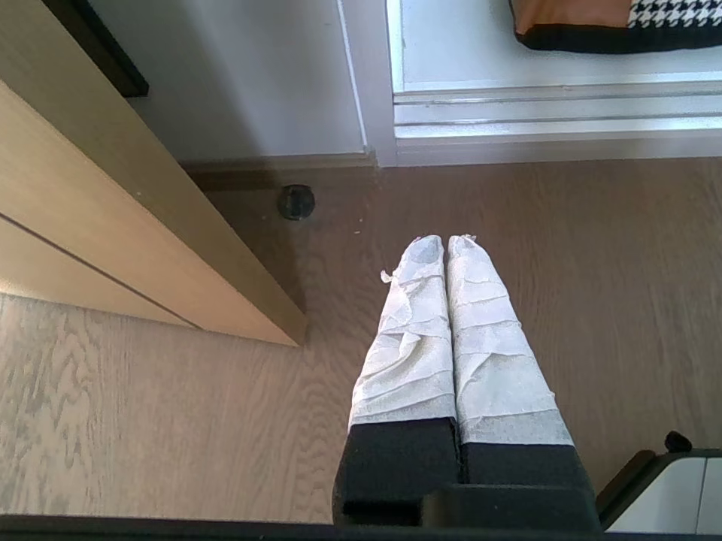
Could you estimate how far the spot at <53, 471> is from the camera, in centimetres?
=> around 72.7 centimetres
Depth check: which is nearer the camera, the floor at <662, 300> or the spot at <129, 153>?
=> the spot at <129, 153>
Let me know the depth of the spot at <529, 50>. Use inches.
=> around 32.1 inches
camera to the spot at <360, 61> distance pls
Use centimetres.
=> around 61.4 centimetres
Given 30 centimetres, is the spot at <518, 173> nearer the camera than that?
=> no
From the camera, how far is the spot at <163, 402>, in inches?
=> around 29.0 inches
